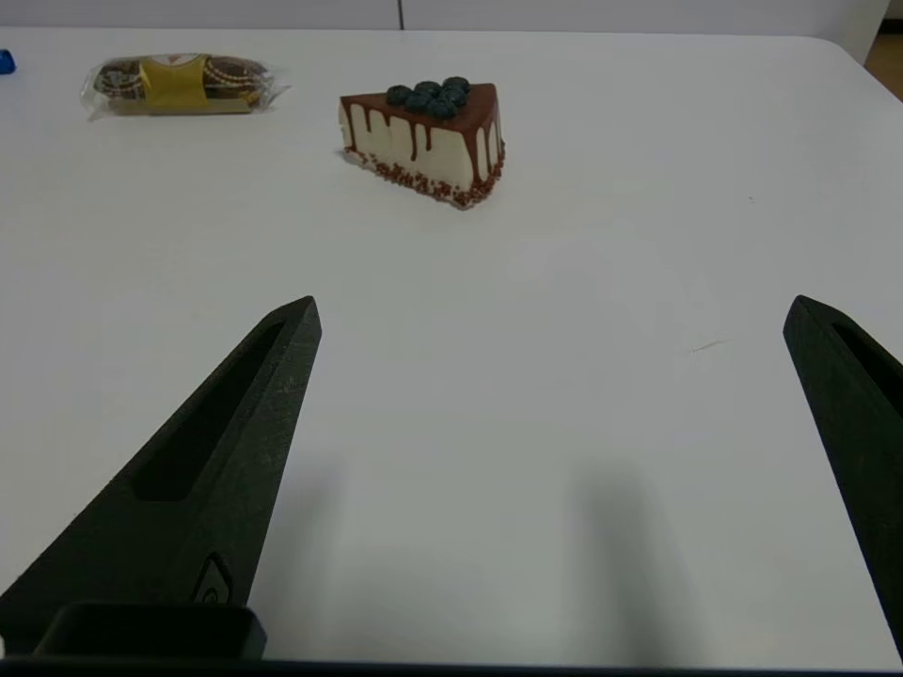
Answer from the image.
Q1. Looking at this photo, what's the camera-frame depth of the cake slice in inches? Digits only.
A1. 12.6

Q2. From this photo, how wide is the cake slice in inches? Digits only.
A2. 2.2

